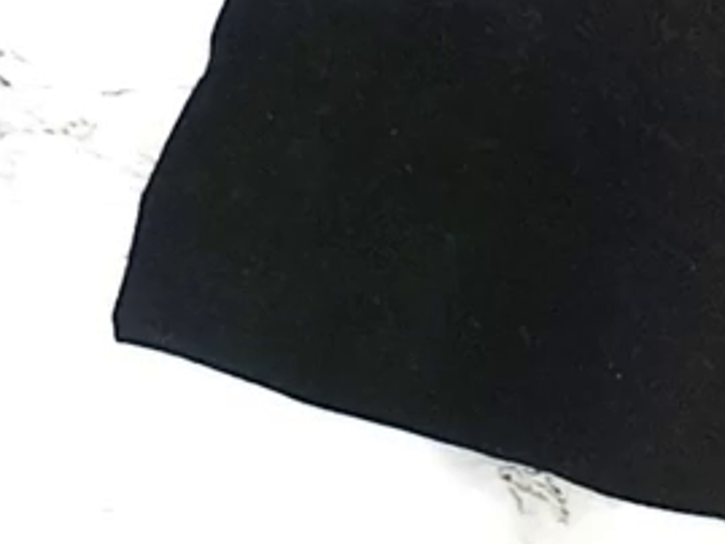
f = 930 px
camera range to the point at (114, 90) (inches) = 9
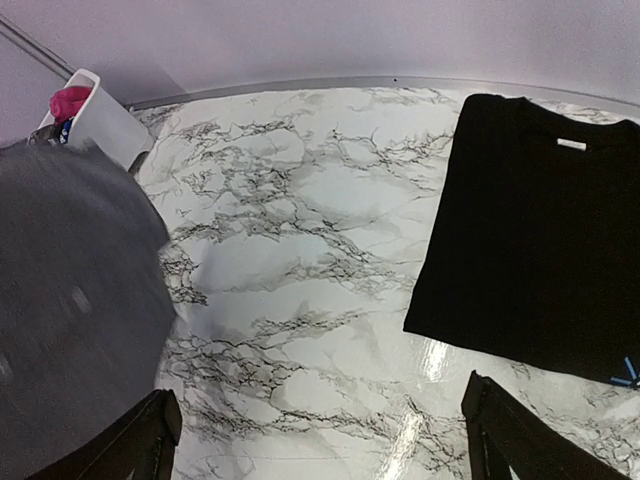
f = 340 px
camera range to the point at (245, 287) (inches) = 15
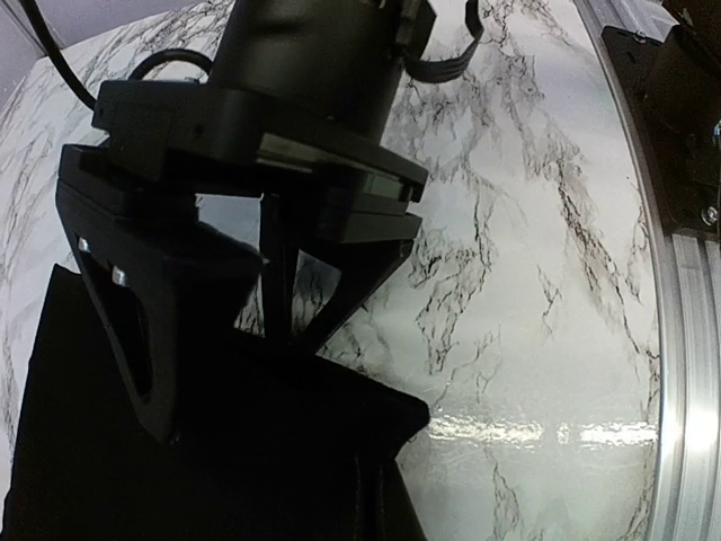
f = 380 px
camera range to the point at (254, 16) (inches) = 3
